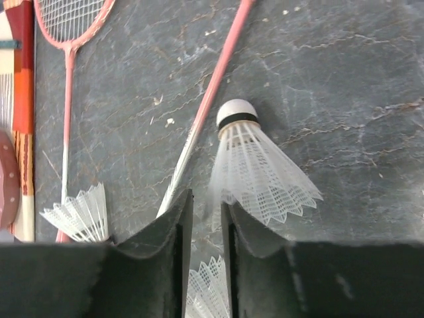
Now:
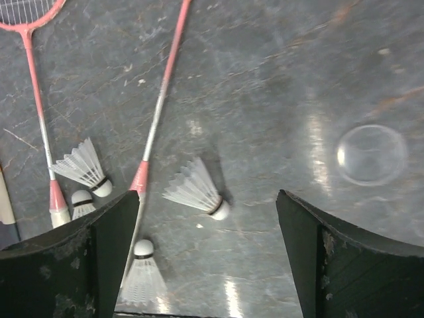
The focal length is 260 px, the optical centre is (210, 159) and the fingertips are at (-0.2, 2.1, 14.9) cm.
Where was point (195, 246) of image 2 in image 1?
out of view
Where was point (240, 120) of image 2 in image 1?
[310, 219]
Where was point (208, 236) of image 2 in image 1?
out of view
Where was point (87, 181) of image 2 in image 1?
[84, 239]
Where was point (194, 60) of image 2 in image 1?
[246, 99]
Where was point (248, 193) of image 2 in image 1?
out of view
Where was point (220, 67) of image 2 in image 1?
[289, 116]
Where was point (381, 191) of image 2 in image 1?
out of view
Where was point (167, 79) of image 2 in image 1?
[200, 124]
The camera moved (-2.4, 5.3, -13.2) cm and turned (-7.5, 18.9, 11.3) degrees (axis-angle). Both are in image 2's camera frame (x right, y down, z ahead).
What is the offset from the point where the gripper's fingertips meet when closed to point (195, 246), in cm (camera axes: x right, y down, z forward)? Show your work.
In image 1: out of view, so can't triangulate
Estimated depth ≈ 36.1 cm
Right of the camera = (x − centre x) × depth / focal length = (195 − 210) × 36.1 / 260 = -2.1 cm
Down from the camera = (y − centre y) × depth / focal length = (246 − 159) × 36.1 / 260 = 12.1 cm
Offset = (right, down, depth) − fingertips = (-2.1, 12.1, 36.1) − (-0.2, 2.1, 14.9) = (-1.9, 10.0, 21.2) cm
Between the fingers? no
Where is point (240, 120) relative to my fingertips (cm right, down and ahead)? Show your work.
In image 1: (310, 219)
Lens distortion: small
Without the rotation = (310, 219) rotated by (7.5, -18.9, -11.3) degrees = (225, 170)
Shift in y = 170 − 120 = 50 px
Pixels from centre = 170 − 159 = 11 px
Depth = (focal length × move down − pixels from centre × move ahead) / shift = (260 × 5.3 − 11 × (-13.2)) / 50 = (1378 − (-145.2)) / 50 = 1523.2 / 50 = 30.5 cm
Right of the camera = (x − centre x) × depth / focal length = (240 − 210) × 30.5 / 260 = 3.5 cm
Down from the camera = (y − centre y) × depth / focal length = (120 − 159) × 30.5 / 260 = -4.6 cm
Offset = (right, down, depth) − fingertips = (3.5, -4.6, 30.5) − (-0.2, 2.1, 14.9) = (3.7, -6.7, 15.6) cm
Between the fingers? no
